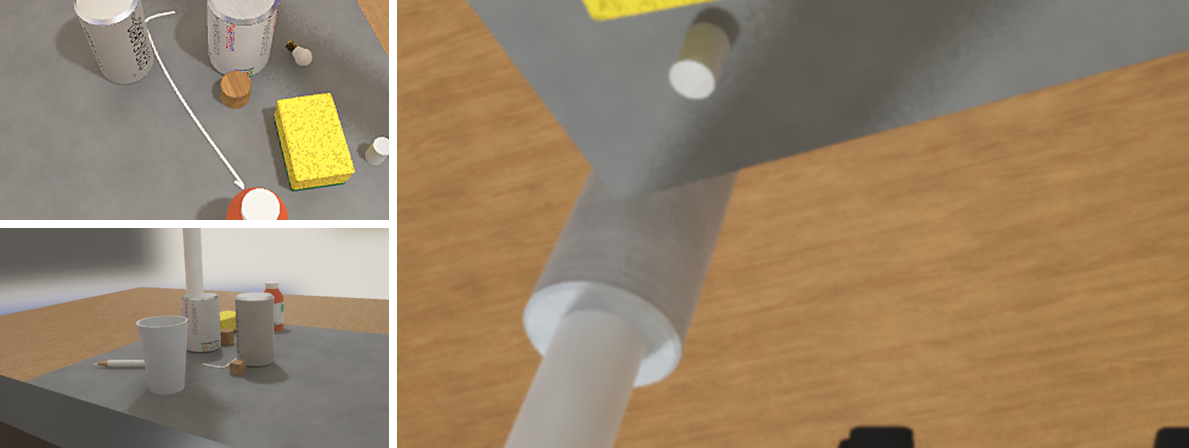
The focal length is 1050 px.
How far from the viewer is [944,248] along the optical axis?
147.1 centimetres

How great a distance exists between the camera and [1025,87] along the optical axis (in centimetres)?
47.3

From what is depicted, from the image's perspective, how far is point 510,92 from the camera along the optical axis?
1418mm

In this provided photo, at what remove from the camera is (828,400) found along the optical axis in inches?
68.81

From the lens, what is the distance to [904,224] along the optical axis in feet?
4.772

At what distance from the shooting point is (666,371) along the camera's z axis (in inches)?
24.59
